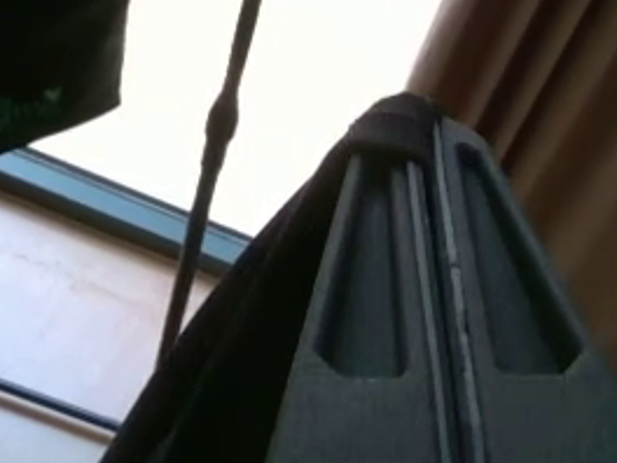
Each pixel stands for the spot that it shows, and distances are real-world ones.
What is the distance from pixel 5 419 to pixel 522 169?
3.253ft

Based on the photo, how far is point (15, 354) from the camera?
148.7 cm

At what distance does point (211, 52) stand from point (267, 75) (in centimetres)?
12.2

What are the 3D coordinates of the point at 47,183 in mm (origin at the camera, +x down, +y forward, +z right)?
(-108, 1716, -573)

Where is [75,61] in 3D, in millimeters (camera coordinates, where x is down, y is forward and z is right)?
(-215, 970, -294)

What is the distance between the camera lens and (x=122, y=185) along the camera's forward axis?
1.773m

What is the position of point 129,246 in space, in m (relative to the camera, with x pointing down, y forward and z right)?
(0.031, 1.723, -0.394)

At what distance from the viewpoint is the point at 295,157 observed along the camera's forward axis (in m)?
1.604

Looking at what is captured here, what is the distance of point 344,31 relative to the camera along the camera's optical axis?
4.479 feet

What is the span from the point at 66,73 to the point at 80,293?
0.732 m

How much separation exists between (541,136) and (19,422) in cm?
102.1

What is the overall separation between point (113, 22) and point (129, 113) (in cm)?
73.5

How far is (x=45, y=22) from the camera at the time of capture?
895mm

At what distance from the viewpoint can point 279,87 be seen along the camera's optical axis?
4.922 feet

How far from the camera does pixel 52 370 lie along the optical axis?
4.868 ft

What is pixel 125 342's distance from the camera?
5.121ft

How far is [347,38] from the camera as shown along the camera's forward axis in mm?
1376
